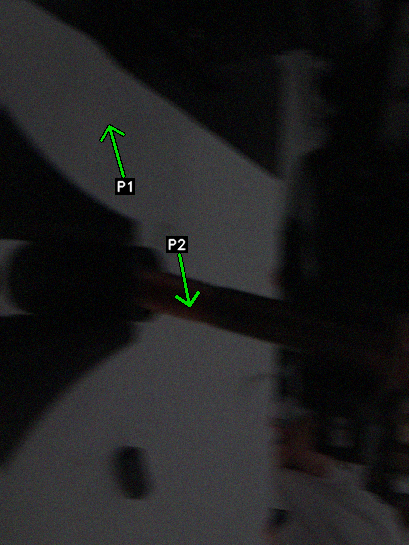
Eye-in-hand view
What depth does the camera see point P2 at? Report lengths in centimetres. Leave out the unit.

9.5

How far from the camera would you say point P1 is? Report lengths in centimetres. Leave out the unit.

31.9

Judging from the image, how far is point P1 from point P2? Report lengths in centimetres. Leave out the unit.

25.4

